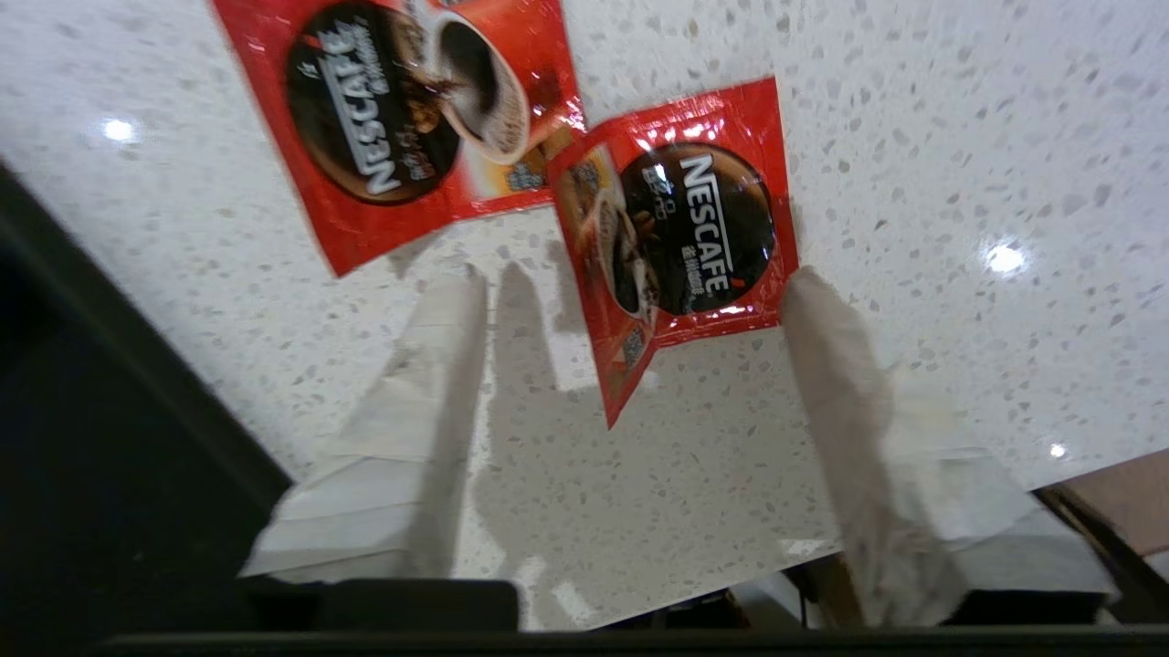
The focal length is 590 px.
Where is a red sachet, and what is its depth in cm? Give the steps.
Location: (671, 179)
Edge pixels: (577, 279), (791, 227)
Size in pixels = √((791 - 577)² + (279 - 227)²) = 220 px
Physical size ≈ 5.2 cm
Distance from the camera = focal length × physical size / size in pixels = 590 × 5.2 / 220 = 13.9 cm
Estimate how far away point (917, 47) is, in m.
0.12
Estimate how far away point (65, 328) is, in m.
0.17
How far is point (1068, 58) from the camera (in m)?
0.12
